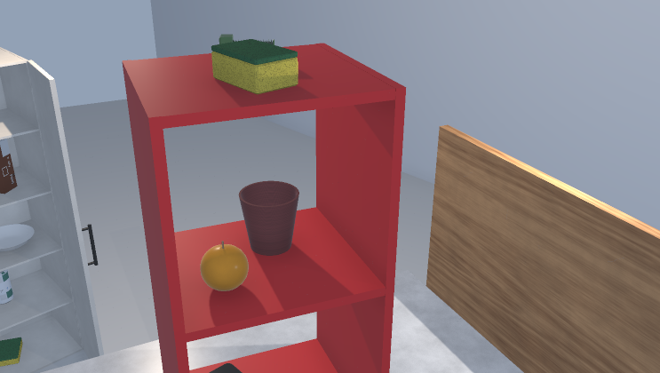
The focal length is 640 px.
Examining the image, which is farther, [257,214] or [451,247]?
[451,247]

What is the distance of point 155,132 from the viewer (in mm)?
618

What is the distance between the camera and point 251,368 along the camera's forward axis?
1.055m

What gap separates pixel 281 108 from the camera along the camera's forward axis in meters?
0.659

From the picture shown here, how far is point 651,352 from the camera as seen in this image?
35.65 inches

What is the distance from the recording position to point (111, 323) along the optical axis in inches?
94.53

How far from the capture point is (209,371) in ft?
3.432

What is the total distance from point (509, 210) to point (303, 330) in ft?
1.403

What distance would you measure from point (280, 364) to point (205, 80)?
539 millimetres

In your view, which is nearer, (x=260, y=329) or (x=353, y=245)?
(x=353, y=245)

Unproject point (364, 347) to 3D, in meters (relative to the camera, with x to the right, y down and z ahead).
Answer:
(0.050, 0.231, 0.915)

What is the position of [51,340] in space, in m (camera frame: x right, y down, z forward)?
(-1.016, 0.561, 2.296)

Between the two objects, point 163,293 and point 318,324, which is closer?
point 163,293

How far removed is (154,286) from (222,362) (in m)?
0.230

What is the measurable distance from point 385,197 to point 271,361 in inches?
17.46

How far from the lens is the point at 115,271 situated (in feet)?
8.961

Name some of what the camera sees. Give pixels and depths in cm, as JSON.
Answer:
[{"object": "cup", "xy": [269, 220], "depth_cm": 84.7}, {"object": "sponge", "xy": [255, 66], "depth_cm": 66.8}]

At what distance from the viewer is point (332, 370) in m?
1.052
